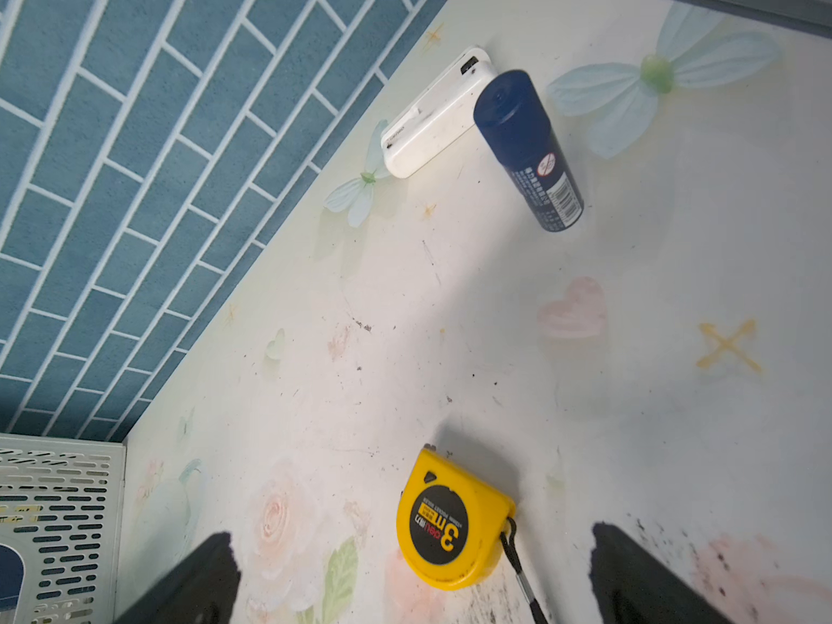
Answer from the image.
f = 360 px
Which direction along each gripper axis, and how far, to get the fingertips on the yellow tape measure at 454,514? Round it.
2cm right / 7cm down / 7cm forward
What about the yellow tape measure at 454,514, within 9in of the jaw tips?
yes
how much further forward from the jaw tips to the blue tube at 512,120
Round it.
11cm
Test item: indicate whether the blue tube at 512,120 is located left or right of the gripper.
right
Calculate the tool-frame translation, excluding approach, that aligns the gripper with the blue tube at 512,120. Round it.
4cm right / 10cm up
